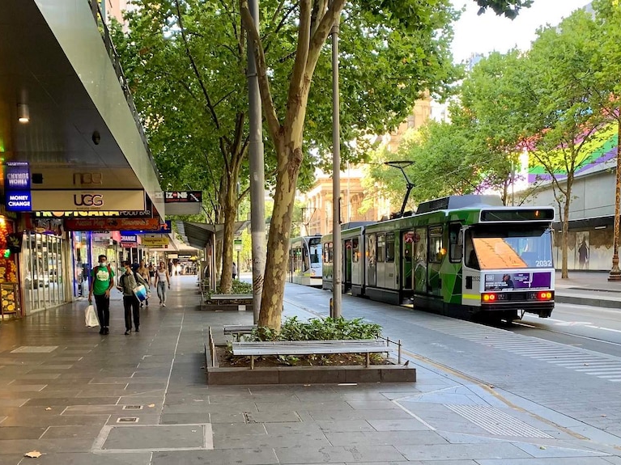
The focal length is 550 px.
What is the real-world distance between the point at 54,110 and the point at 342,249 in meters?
19.7

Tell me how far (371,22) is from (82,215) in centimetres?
1263

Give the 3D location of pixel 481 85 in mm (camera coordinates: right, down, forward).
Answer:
(9181, -7916, 29646)

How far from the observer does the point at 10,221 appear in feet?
53.3

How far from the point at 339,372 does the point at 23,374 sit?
454cm

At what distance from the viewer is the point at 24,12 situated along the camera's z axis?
4.46m

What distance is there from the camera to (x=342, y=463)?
14.9ft

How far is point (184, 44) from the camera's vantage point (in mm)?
16378

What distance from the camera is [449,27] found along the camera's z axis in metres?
15.7

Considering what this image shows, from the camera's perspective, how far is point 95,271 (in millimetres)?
12371

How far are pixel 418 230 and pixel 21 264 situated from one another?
11.9 metres

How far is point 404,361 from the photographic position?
866cm

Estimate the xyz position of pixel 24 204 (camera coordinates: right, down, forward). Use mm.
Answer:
(-5947, -590, 11649)

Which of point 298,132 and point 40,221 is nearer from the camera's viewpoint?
point 298,132

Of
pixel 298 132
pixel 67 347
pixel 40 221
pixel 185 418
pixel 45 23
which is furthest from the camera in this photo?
pixel 40 221

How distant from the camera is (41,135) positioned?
863 centimetres

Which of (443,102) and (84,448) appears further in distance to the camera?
(443,102)

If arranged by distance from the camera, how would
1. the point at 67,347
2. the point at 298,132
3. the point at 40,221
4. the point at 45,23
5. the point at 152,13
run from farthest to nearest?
the point at 40,221, the point at 152,13, the point at 67,347, the point at 298,132, the point at 45,23

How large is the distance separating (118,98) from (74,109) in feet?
6.52

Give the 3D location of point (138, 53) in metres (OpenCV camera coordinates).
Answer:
(-5.14, -5.36, 16.71)

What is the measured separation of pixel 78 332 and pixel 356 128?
9.81 meters

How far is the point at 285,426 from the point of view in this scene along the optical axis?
218 inches

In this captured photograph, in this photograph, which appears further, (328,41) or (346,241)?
(346,241)
